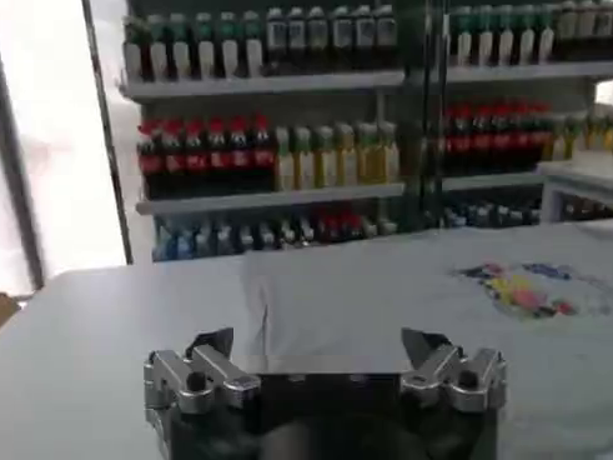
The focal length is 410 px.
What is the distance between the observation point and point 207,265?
57.3 cm

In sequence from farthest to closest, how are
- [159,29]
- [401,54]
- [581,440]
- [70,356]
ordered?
[401,54] > [159,29] > [70,356] > [581,440]

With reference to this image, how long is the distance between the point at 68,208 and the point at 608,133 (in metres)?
2.200

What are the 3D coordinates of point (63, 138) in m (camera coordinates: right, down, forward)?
(-1.057, -0.398, 1.742)

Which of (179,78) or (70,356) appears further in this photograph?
(179,78)

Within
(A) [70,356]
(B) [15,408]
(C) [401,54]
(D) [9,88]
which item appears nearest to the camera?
(B) [15,408]

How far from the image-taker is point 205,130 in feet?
4.234

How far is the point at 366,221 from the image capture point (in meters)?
1.474

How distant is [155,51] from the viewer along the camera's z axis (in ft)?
3.927

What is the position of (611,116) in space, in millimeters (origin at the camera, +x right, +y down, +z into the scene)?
(1089, -404, 1503)

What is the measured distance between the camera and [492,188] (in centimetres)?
165.6

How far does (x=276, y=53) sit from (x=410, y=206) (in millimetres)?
653

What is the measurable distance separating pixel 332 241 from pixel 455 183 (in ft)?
1.530

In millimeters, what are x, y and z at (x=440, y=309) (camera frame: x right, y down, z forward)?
(139, 83, 433)

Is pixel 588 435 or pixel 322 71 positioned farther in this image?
pixel 322 71

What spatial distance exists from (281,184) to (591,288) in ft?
3.239

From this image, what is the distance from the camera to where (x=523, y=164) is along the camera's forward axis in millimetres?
1486

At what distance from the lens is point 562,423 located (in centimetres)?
27.6

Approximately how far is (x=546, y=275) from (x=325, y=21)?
105.7 centimetres

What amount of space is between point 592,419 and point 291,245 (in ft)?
3.673

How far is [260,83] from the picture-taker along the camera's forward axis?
124.5 cm

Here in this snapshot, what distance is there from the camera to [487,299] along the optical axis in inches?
17.70
